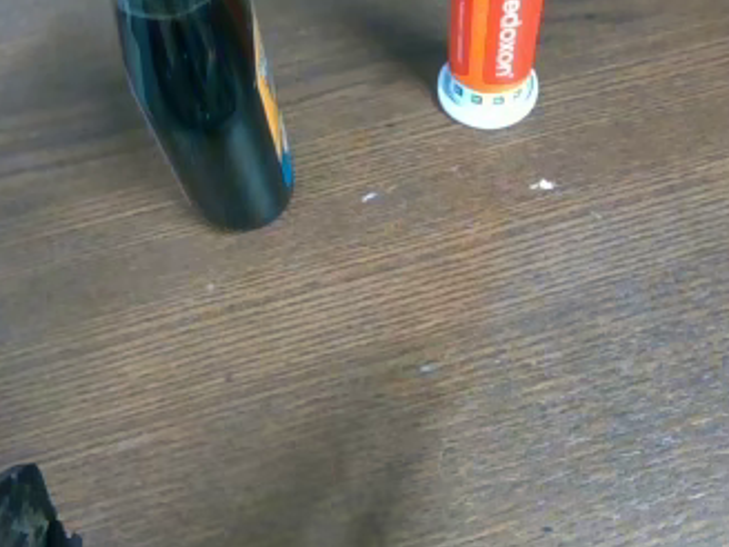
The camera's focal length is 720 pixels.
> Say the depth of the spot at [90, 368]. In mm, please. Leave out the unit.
214
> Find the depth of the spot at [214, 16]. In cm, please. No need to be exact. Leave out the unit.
16
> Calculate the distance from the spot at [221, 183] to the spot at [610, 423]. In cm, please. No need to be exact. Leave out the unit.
13
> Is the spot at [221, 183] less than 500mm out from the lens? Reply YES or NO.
YES
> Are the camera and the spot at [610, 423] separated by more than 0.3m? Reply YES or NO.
NO
